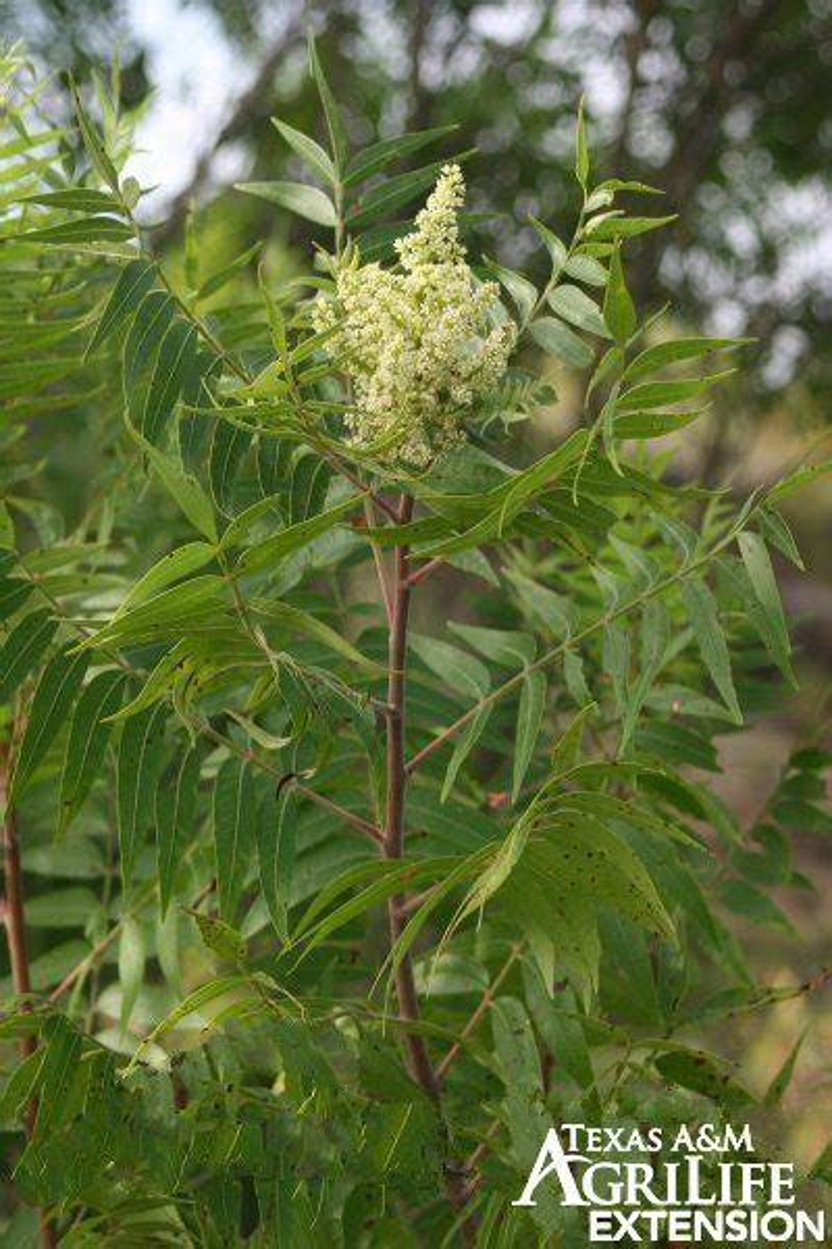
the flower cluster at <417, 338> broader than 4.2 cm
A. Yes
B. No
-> A
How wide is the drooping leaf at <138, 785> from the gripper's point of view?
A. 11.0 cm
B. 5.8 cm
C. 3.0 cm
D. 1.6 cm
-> D
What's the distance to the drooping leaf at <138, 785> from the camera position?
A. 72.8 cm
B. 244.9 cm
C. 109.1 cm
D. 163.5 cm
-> C
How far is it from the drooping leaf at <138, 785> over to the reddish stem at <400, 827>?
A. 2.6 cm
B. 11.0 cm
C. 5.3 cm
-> B
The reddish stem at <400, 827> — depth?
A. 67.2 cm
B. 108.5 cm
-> B
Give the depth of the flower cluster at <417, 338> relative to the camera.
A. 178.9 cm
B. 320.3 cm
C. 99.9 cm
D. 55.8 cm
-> C
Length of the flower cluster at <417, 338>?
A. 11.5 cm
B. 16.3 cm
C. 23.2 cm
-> A
